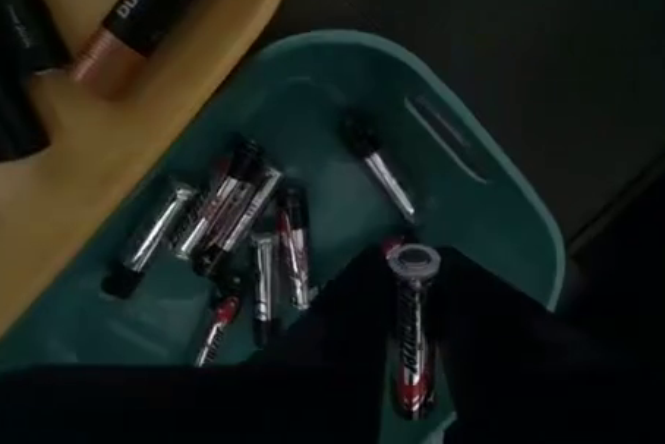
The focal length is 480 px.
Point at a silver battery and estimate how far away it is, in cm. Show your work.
Pixel: (157, 226)
Edge pixels: (126, 268), (186, 183)
Apparent size = √((186 - 126)² + (268 - 183)²) = 104 px
Real size ≈ 3.6 cm
Depth = focal length · real size / apparent size = 480 · 3.6 / 104 = 16.6 cm
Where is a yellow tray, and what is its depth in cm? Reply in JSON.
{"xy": [37, 188], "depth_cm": 14.3}
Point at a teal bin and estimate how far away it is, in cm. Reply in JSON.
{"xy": [320, 72], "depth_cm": 15.9}
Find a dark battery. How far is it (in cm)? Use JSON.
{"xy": [40, 57], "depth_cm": 13.0}
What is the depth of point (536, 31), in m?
0.187
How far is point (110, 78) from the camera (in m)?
0.133
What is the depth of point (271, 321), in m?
0.183
